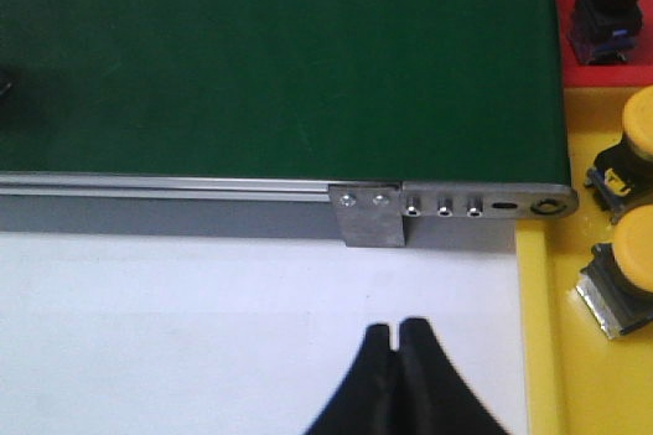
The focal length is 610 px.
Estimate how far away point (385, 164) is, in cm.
28.3
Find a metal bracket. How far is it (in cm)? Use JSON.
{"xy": [367, 211], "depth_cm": 29.9}
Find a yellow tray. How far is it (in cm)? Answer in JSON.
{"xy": [637, 420], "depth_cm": 29.3}
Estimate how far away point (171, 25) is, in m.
0.32
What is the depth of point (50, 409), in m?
0.31
